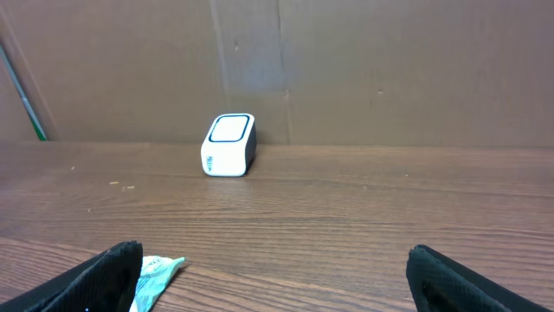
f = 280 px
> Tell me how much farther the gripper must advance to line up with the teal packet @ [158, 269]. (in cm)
around 16.9 cm
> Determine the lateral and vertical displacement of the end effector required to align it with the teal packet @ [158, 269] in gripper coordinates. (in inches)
5.4 in to the left, then 7.3 in down
